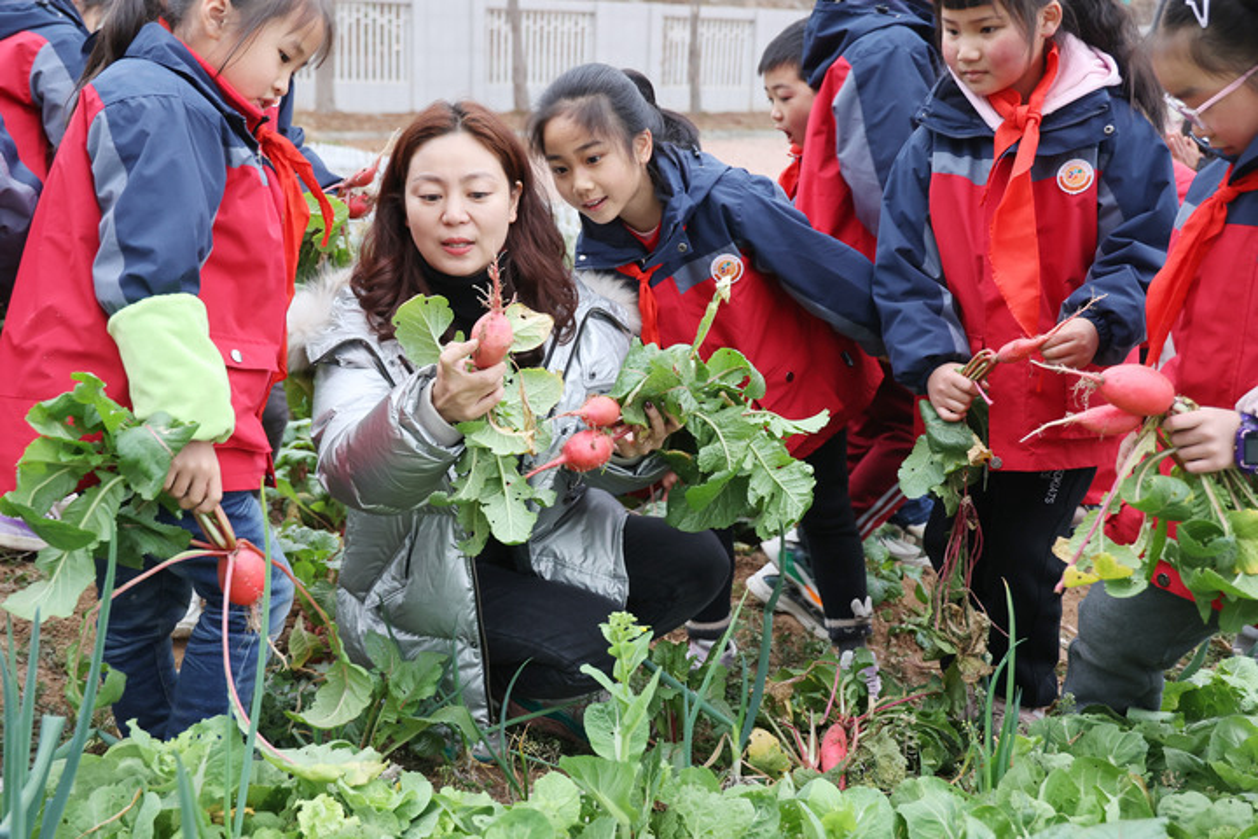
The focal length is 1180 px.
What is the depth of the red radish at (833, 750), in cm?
215.4
